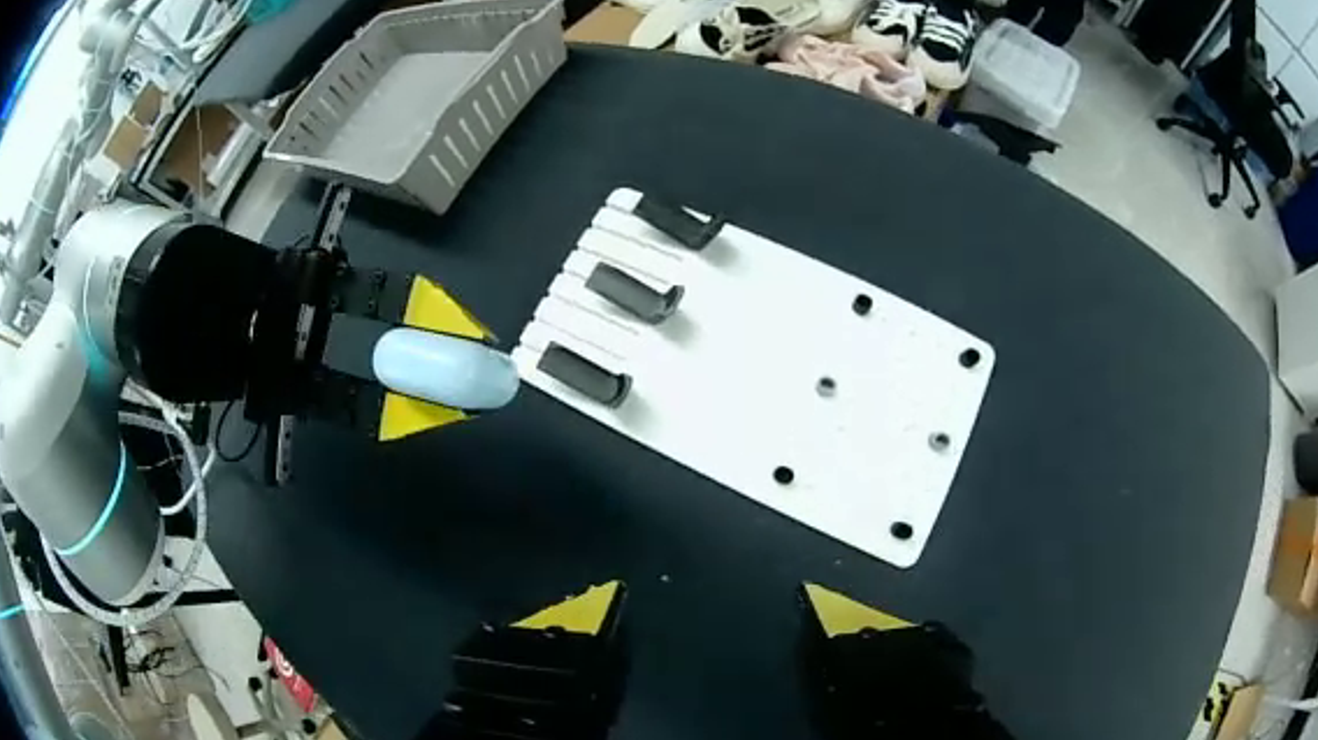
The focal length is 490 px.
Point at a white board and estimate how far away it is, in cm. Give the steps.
Location: (766, 383)
Edge pixels: (707, 473), (808, 259)
Span in the image = sqrt((808 - 707)^2 + (473 - 259)^2) = 237 px
True span: about 15.6 cm
Depth = focal length * true span / span in the image = 490 * 15.6 / 237 = 32.3 cm
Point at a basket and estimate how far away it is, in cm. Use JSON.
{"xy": [407, 110], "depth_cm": 41.5}
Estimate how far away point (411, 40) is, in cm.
41.4
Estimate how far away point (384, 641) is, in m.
0.30
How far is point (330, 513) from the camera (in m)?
0.32
